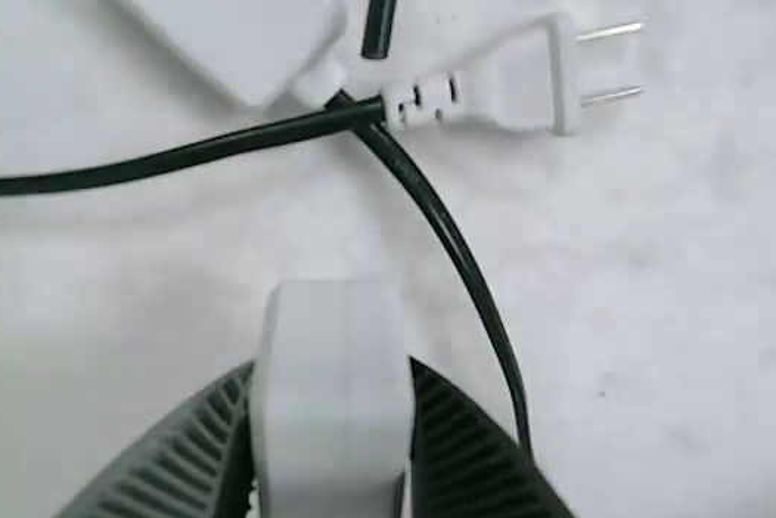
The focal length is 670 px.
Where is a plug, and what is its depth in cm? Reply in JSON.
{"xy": [521, 86], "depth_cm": 14.3}
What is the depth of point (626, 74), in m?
0.146
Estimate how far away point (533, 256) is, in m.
0.166
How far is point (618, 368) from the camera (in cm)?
18.4
